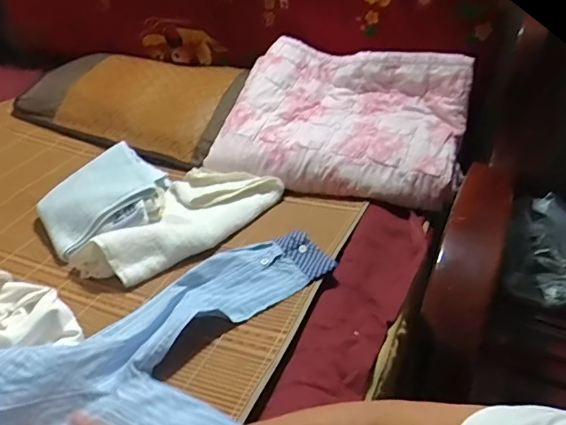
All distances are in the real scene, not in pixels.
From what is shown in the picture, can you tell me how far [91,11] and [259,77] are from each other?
23.21 inches

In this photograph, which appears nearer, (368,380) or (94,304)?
(368,380)

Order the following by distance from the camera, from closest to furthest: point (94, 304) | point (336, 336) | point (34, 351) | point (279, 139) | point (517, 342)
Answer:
point (34, 351) → point (336, 336) → point (94, 304) → point (517, 342) → point (279, 139)

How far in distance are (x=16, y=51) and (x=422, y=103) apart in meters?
1.31

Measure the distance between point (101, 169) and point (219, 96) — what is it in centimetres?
32.7

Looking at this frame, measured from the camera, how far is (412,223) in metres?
0.81

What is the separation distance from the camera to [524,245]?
92.5cm

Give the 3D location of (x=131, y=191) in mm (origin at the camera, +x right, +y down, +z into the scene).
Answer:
(-242, -33, 798)

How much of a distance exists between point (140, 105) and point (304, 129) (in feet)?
1.38

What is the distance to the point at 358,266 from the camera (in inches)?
28.59

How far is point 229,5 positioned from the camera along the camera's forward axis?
1142mm

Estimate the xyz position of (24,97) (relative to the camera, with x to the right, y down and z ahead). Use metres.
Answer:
(-0.631, -0.280, 1.222)

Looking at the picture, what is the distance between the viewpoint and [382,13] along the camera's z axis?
1.01 meters

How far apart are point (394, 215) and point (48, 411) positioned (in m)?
0.56

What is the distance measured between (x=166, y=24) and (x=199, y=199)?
61.4cm

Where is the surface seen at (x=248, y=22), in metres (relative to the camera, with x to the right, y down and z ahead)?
(-0.077, -0.424, 1.121)

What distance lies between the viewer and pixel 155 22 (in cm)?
125.4

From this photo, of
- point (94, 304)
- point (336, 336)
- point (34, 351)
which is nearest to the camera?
point (34, 351)

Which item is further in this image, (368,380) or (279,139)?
(279,139)

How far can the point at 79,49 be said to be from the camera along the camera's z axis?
4.596ft

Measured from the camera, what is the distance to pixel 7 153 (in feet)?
3.48

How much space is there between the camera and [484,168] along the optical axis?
80.2 centimetres

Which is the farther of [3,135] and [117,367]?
[3,135]
